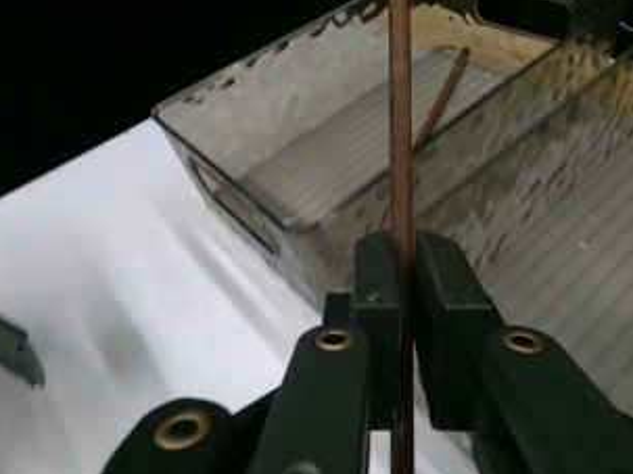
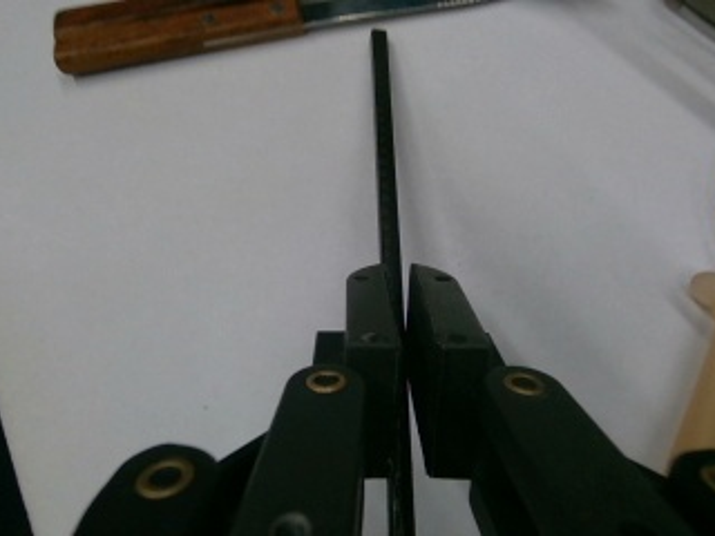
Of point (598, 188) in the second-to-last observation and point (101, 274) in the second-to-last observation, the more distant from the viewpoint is point (101, 274) in the second-to-last observation.
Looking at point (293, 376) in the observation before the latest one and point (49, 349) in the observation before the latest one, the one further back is point (49, 349) in the observation before the latest one.
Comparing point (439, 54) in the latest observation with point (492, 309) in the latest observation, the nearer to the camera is point (492, 309) in the latest observation.
